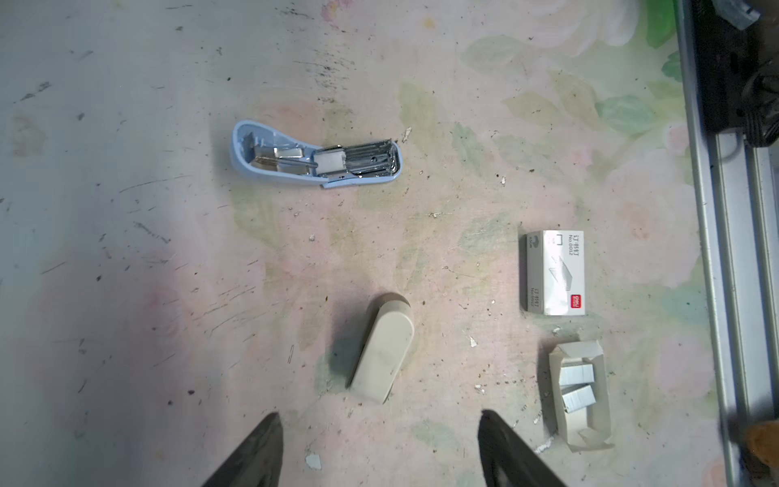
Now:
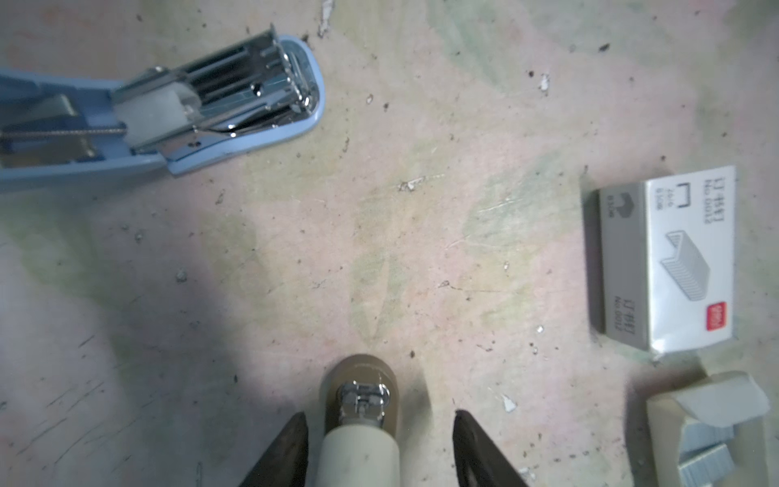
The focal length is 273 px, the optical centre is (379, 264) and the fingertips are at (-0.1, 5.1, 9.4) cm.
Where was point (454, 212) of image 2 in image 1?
[454, 232]
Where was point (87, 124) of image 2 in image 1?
[305, 161]
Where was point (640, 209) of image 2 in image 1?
[541, 243]
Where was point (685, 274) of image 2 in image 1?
[560, 276]
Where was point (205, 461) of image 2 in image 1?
[297, 345]
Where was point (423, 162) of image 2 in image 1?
[442, 205]
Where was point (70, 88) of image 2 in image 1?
[303, 146]
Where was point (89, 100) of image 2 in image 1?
[307, 151]
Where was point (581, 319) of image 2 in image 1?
[515, 300]
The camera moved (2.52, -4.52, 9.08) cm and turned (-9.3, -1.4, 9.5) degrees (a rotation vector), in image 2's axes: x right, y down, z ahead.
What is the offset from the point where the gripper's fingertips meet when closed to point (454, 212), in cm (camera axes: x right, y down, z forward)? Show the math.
Match in image 1: (454, 232)
Lens distortion: small
Without the rotation = (454, 232) rotated by (9.3, 1.4, -9.5) degrees = (454, 172)
Disparity in y = 172 - 212 = -40 px
Pixels from centre = 172 - 264 = -92 px
Depth = (focal length × move down - pixels from centre × move ahead) / disparity = (273 × (-4.52) - (-92) × 9.08) / (-40) = (-1233.96 - (-835.36)) / (-40) = -398.6 / (-40) = 10.0 cm
Right of the camera = (x - centre x) × depth / focal length = (454 - 379) × 10.0 / 273 = 2.7 cm
Down from the camera = (y - centre y) × depth / focal length = (212 - 264) × 10.0 / 273 = -1.9 cm
Offset = (right, down, depth) - fingertips = (2.7, -1.9, 10.0) - (-0.1, 5.1, 9.4) = (2.8, -7.0, 0.6) cm
Between the fingers? no
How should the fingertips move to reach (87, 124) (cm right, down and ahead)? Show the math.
Match in image 1: (305, 161)
Lens distortion: small
Without the rotation = (305, 161) rotated by (9.3, 1.4, -9.5) degrees = (286, 122)
Disparity in x = 286 - 87 = 199 px
Pixels from centre = 286 - 379 = -93 px
Depth = (focal length × move right - pixels from centre × move ahead) / disparity = (273 × 2.52 - (-93) × 9.08) / 199 = (687.96 - (-844.44)) / 199 = 1532.4 / 199 = 7.7 cm
Right of the camera ≈ -8.2 cm
Down from the camera ≈ -3.7 cm
Offset = (right, down, depth) - fingertips = (-8.2, -3.7, 7.7) - (-0.1, 5.1, 9.4) = (-8.1, -8.8, -1.7) cm
Between the fingers? no
